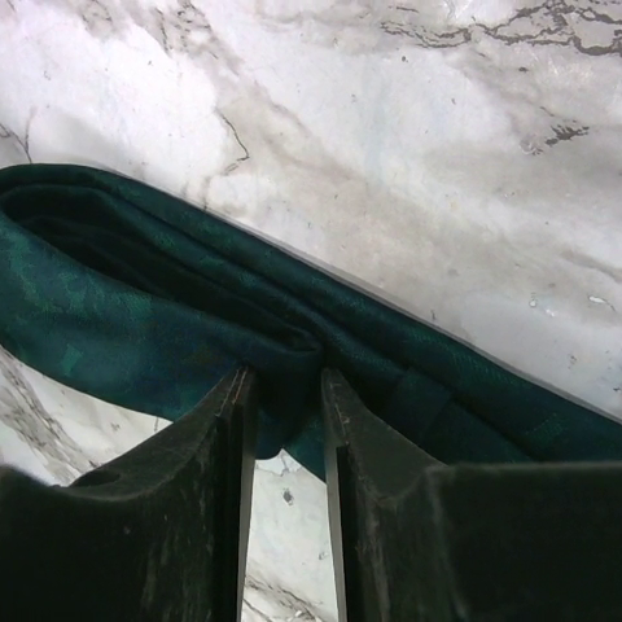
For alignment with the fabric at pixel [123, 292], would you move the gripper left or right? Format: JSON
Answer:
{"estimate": "left"}
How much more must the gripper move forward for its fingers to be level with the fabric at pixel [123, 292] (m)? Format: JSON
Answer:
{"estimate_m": 0.015}
